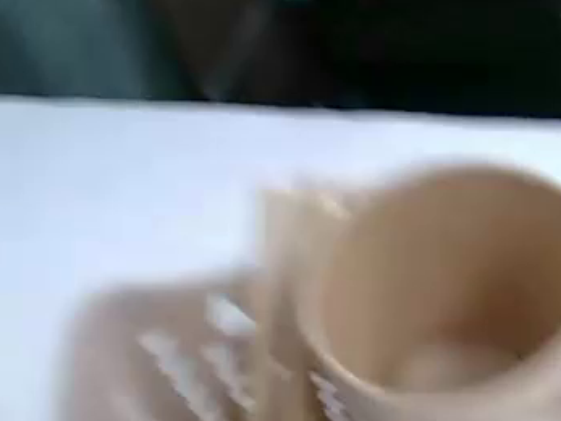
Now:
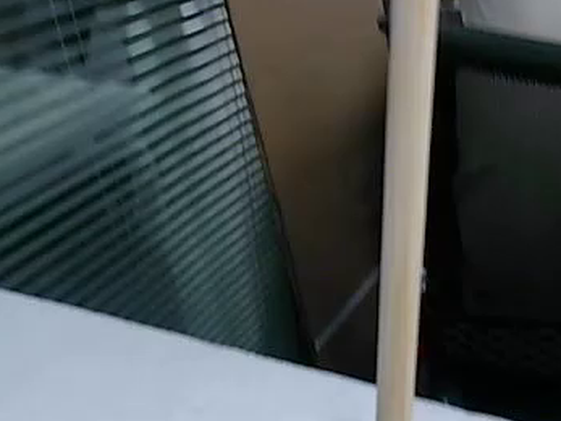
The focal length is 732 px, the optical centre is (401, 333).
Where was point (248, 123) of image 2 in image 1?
out of view
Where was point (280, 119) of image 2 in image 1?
out of view
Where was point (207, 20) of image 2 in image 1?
out of view
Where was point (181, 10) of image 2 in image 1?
out of view
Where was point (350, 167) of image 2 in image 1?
out of view
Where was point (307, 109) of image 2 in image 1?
out of view
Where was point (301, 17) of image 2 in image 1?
out of view
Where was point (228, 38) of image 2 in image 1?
out of view
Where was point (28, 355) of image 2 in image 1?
out of view
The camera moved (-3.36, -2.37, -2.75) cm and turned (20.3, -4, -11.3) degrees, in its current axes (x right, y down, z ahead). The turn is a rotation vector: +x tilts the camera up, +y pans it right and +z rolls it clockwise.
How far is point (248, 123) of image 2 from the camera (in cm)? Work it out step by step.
Same point in image 1: out of view, so can't triangulate
Depth ≈ 119.6 cm
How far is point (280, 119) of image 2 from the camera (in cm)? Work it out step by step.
Same point in image 1: out of view, so can't triangulate
Depth ≈ 120.0 cm
